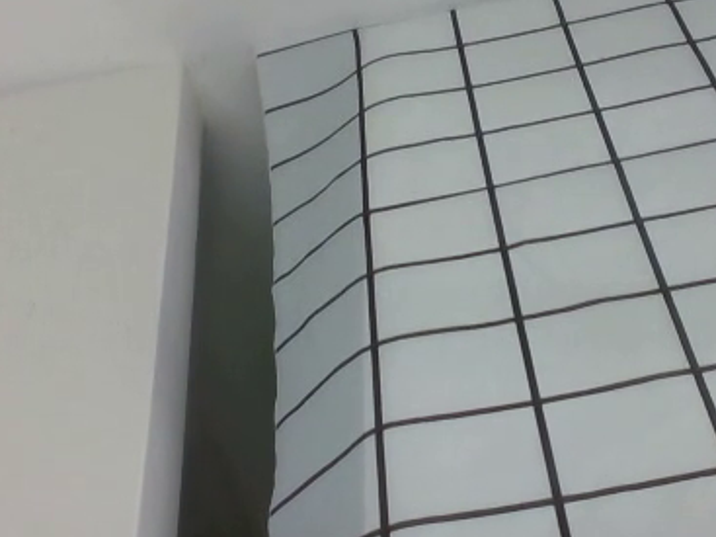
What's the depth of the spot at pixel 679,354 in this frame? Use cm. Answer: It's roughly 43.4 centimeters from the lens.
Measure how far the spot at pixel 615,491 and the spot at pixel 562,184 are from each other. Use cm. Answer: Best guess: 17.1 centimeters.
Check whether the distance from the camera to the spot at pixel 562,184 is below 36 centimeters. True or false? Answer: false
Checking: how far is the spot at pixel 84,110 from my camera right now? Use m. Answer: Somewhere near 0.648 meters.
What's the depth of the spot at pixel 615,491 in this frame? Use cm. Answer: Somewhere near 39.5 centimeters.
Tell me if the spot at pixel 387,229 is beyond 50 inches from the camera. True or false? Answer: false
